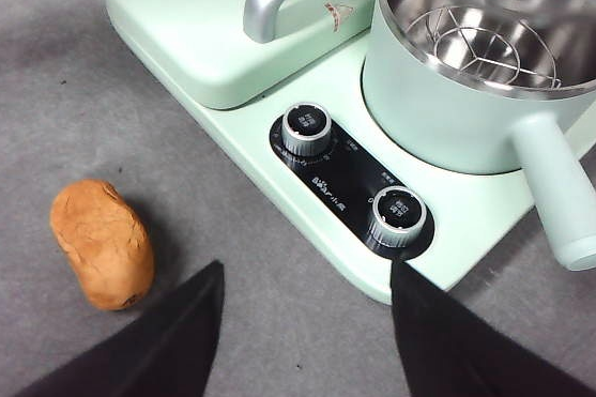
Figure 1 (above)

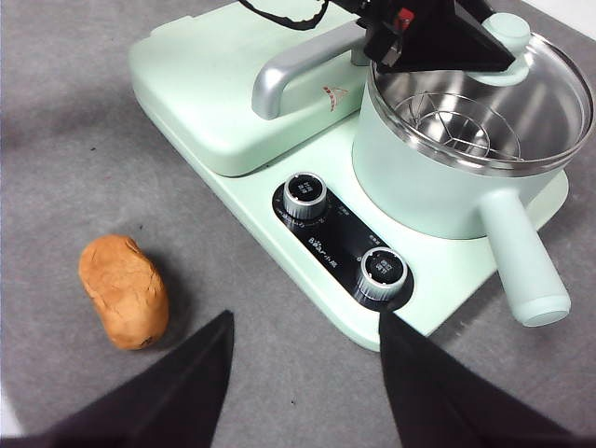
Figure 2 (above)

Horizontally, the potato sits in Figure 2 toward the left.
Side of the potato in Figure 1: left.
